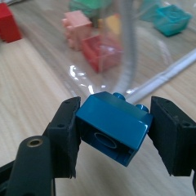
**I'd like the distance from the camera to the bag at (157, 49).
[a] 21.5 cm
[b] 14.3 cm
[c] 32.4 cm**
a

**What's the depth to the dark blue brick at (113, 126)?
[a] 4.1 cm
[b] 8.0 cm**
b

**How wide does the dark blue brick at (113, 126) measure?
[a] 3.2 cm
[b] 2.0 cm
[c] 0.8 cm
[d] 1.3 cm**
a

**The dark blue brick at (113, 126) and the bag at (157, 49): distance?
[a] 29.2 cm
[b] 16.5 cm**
b

